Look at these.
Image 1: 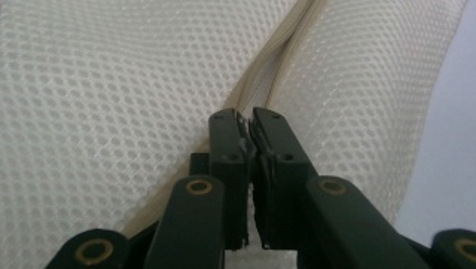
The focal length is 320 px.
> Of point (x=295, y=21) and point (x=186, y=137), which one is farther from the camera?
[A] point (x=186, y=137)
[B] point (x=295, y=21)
[B] point (x=295, y=21)
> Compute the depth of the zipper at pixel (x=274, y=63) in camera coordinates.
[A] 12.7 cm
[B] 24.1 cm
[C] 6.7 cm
[A] 12.7 cm
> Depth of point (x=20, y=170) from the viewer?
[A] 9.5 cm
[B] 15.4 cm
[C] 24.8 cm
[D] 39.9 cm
[A] 9.5 cm
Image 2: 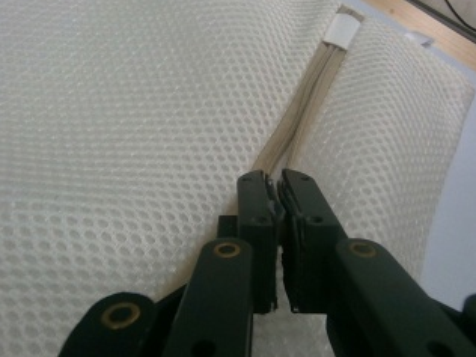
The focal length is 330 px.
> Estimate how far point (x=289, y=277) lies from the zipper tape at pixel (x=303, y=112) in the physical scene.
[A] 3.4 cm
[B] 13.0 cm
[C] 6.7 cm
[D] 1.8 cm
[C] 6.7 cm
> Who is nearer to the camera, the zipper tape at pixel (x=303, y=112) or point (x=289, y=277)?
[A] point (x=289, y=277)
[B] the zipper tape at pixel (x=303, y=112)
[A] point (x=289, y=277)
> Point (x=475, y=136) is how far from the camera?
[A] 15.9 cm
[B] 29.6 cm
[A] 15.9 cm
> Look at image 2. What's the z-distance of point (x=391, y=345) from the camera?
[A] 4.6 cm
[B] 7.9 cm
[A] 4.6 cm
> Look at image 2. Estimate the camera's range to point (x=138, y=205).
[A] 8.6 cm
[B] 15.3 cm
[A] 8.6 cm
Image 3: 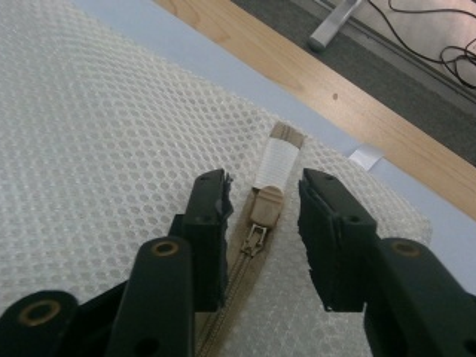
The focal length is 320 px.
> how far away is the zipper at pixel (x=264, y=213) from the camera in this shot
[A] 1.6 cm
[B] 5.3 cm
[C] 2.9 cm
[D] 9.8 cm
[D] 9.8 cm
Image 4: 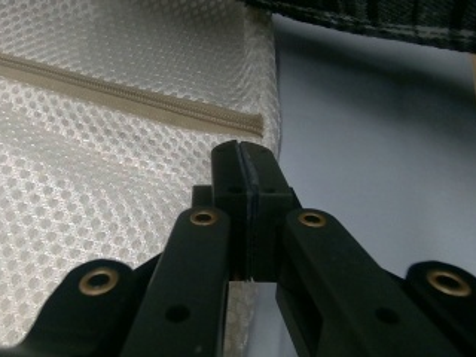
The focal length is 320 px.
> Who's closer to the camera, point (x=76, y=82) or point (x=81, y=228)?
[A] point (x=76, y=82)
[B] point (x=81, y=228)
[B] point (x=81, y=228)
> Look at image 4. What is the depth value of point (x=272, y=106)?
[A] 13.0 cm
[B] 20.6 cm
[A] 13.0 cm
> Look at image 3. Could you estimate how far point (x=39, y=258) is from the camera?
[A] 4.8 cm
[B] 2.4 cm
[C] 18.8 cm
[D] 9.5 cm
[D] 9.5 cm
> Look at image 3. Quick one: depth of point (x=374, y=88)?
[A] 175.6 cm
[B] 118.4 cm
[B] 118.4 cm
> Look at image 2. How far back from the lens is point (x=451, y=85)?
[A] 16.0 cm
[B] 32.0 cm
[A] 16.0 cm
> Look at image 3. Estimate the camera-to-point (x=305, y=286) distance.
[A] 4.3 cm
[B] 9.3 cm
[B] 9.3 cm
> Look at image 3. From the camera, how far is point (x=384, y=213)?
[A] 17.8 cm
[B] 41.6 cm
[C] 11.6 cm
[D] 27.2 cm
[C] 11.6 cm
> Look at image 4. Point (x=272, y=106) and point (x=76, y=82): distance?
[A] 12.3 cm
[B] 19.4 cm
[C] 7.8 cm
[C] 7.8 cm
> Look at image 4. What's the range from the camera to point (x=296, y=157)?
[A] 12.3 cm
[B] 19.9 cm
[A] 12.3 cm
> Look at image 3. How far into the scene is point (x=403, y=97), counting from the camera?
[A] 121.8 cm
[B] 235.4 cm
[A] 121.8 cm
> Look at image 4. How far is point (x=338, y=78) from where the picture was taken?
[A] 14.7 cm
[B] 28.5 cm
[A] 14.7 cm
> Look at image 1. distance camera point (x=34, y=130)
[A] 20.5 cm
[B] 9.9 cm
[B] 9.9 cm
